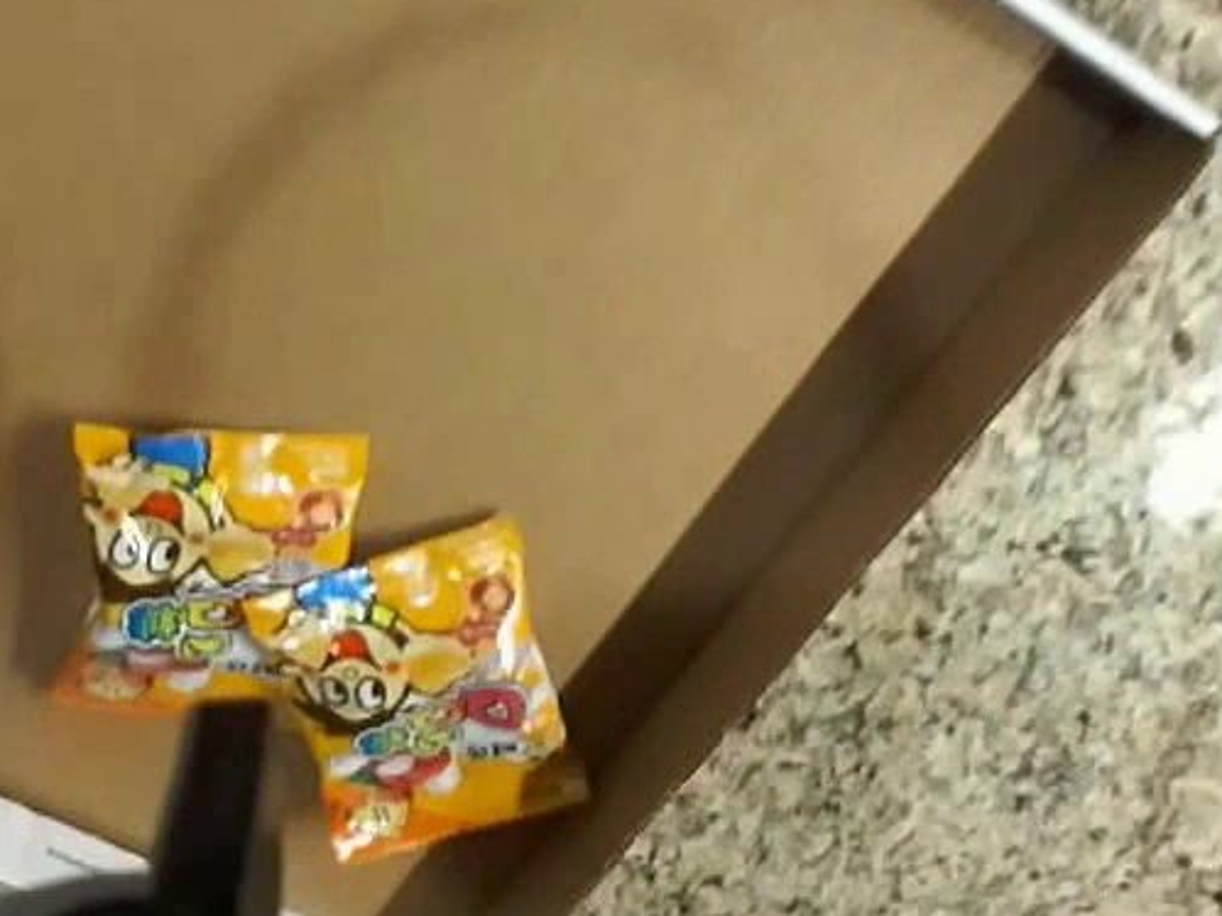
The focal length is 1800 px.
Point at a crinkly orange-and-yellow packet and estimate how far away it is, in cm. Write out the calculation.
Position in the image: (400, 635)
Endpoints: (307, 734), (543, 658)
Size in the image = √((543 - 307)² + (734 - 658)²) = 248 px
Physical size ≈ 8.4 cm
Distance = focal length · physical size / size in the image = 1800 · 8.4 / 248 = 61.0 cm
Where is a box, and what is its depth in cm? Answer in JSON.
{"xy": [412, 96], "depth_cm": 49.7}
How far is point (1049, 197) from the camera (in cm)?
51.8
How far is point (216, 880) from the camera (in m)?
0.126
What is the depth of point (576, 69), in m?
0.494
